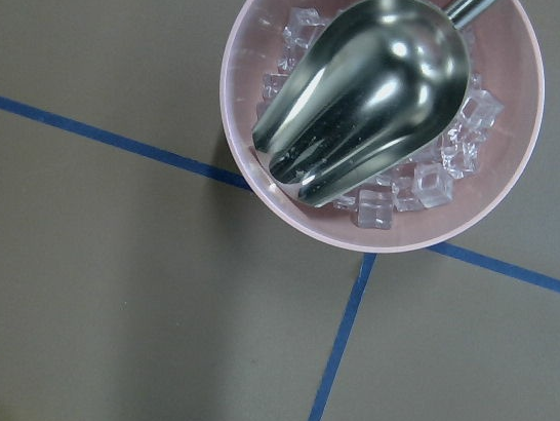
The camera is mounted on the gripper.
A string stretched from the spot at (279, 392) to the spot at (92, 315) would measure 0.167 metres.
Relative to the camera, the spot at (277, 231) sits at a depth of 0.390 metres.
The distance between the camera and the spot at (121, 414) comes out to 0.396 metres.
Between the spot at (107, 335) and the spot at (325, 187), the one that lies farther from the camera is the spot at (107, 335).
